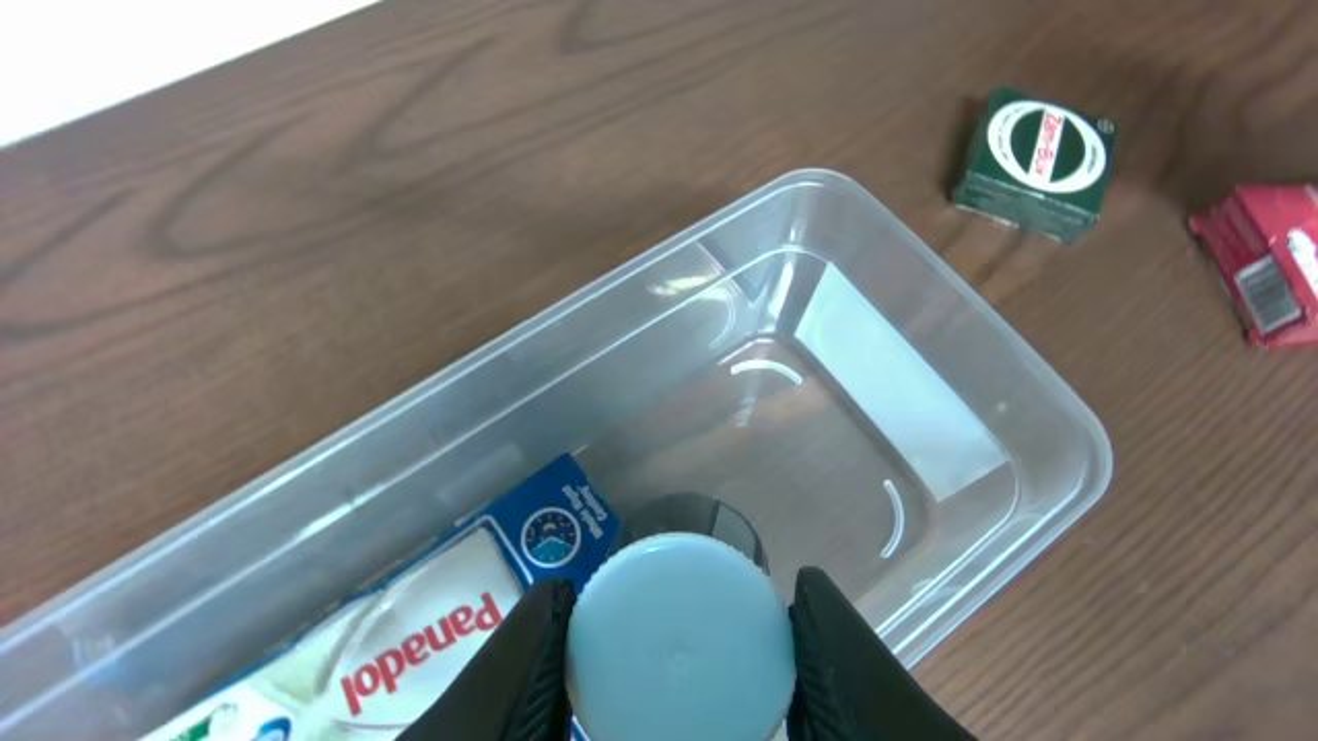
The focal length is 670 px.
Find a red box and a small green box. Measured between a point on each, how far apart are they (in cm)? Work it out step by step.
Red box: at (1257, 229), depth ≈ 29.6 cm
Small green box: at (1041, 147), depth ≈ 31.7 cm
Difference in the image plane ≈ 9.6 cm
Depth difference = 31.7 − 29.6 = 2.1 cm
Straight-line distance = √(difference in the image plane² + depth difference²) = √(9.6² + 2.1²) = 9.8 cm
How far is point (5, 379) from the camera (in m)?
0.293
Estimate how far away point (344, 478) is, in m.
0.192
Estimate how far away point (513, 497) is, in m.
0.240
